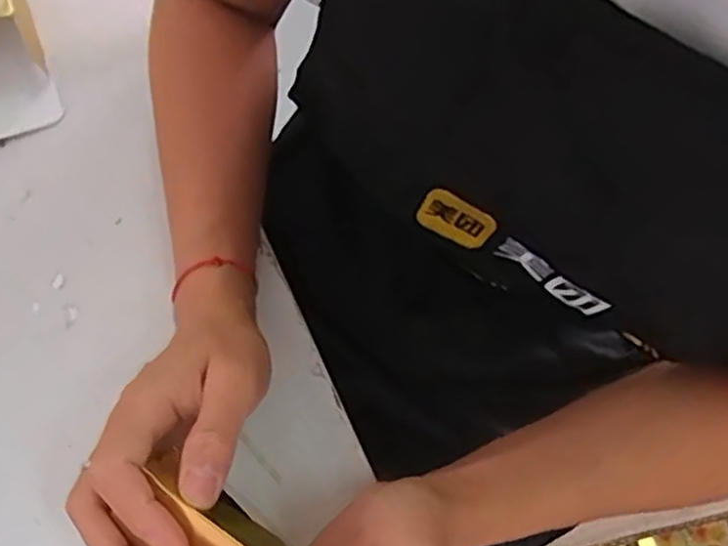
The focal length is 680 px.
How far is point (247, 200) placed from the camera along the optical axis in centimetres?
36.3

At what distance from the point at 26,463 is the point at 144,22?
306mm

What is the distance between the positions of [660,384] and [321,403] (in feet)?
0.573

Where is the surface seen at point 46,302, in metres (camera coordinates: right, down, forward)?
(-0.188, 0.017, 0.375)

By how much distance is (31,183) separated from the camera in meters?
0.407

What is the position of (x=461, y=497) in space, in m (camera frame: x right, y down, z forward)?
(0.041, 0.101, 0.306)

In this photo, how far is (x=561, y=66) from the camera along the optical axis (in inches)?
10.04

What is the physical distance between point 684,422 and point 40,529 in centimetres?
33.8

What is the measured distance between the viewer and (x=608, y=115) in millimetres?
258

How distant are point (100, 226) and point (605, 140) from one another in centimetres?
27.9

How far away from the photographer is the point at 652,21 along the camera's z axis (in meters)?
0.230

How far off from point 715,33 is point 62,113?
0.359m

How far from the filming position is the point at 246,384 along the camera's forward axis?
11.11 inches

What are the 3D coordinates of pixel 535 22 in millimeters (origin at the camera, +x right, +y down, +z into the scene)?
(52, -79, 247)

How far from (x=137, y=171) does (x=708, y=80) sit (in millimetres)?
300

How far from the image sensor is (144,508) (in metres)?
0.236

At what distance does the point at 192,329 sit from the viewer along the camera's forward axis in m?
0.303

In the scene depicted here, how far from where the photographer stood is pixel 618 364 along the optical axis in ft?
1.513
